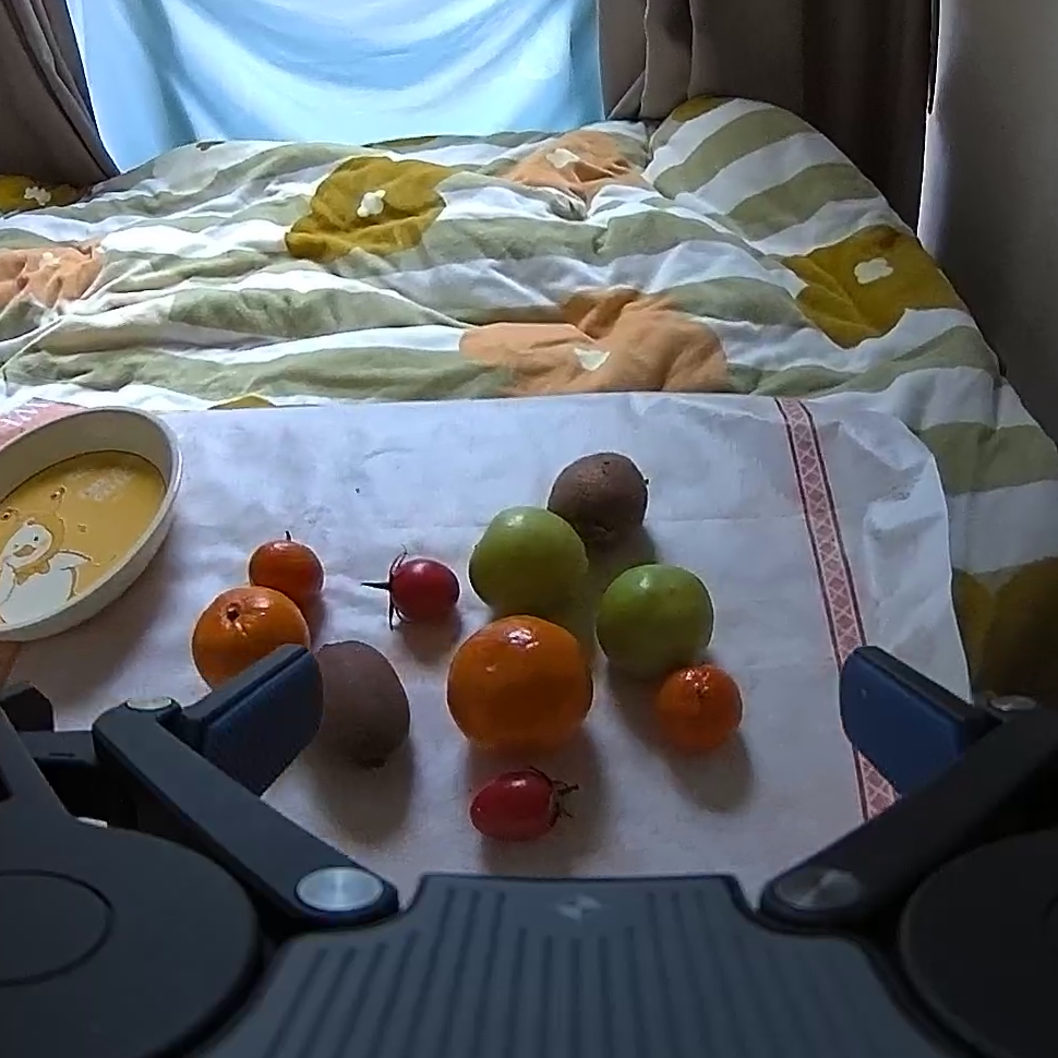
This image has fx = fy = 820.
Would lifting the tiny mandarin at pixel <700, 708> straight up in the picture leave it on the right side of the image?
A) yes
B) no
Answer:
A
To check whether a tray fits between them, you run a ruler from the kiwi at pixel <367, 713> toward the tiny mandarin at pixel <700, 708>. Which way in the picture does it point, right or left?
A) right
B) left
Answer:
A
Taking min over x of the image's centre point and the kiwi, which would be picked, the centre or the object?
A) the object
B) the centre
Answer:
A
